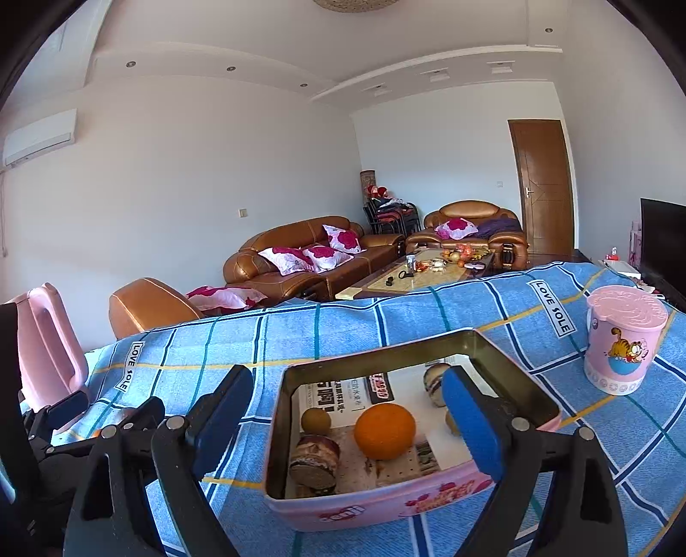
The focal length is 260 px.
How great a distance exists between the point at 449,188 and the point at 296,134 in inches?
94.17

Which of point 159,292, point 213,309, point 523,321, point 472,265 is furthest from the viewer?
point 472,265

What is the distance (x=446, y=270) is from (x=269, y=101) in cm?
296.3

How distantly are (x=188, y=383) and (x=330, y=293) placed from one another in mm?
1885

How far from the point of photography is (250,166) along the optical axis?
2.529m

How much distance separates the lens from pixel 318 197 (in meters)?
3.430

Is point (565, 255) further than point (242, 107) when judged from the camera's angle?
Yes

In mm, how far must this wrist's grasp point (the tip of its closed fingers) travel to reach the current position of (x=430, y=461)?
112

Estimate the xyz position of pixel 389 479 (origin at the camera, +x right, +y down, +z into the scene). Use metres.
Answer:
(0.031, 0.133, 0.155)

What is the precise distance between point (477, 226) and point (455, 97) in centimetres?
220.6

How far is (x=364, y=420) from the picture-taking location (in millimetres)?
180

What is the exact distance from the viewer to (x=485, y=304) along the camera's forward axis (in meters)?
0.296

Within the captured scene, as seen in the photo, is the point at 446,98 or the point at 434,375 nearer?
the point at 434,375

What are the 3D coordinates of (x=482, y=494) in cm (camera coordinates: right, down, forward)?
(9.2, 13.4, 12.1)

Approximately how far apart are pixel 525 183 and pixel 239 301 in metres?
3.987

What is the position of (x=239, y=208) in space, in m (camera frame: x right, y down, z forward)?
(-1.108, -0.900, 2.475)

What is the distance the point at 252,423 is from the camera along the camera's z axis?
22.8 centimetres

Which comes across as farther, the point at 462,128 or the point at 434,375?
the point at 462,128

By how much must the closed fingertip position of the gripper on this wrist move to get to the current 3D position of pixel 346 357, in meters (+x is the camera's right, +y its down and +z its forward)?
(0.000, 0.023, 0.118)

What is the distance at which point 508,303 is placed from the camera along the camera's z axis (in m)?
0.289

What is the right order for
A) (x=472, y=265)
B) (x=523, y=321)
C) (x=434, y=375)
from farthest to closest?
1. (x=472, y=265)
2. (x=523, y=321)
3. (x=434, y=375)

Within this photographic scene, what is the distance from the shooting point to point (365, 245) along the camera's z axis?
3.317 meters

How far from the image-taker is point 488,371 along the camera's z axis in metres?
0.232

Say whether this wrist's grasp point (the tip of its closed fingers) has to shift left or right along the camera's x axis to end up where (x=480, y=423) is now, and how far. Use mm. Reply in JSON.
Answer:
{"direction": "right", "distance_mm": 45}

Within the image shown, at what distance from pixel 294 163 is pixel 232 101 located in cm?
117.6

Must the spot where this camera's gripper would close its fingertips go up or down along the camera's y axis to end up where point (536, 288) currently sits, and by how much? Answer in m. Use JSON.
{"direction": "up", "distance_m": 0.046}

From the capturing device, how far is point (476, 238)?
281.6cm
